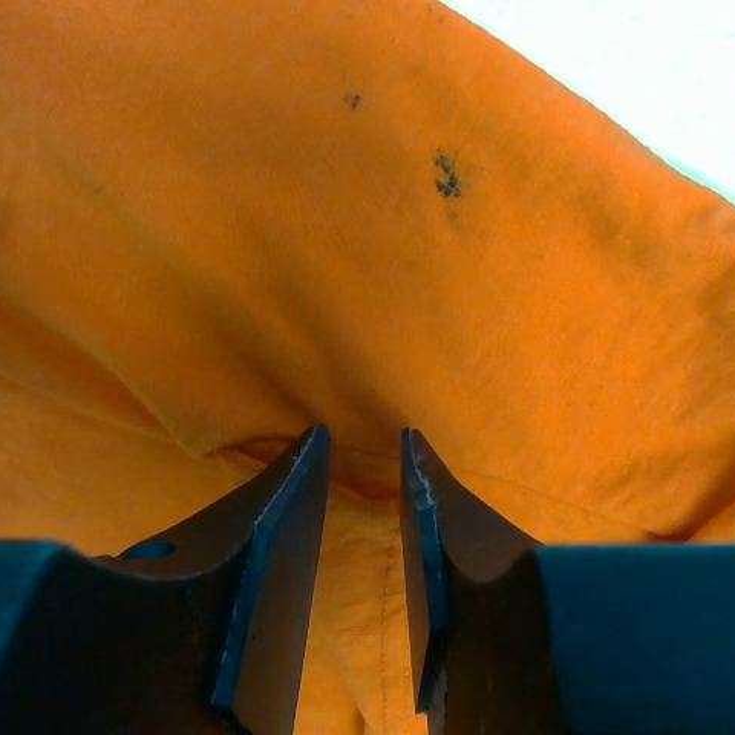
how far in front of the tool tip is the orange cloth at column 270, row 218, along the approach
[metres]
approximately 0.029 metres

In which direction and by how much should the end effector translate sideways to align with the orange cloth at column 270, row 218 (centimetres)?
left: 2.0 centimetres

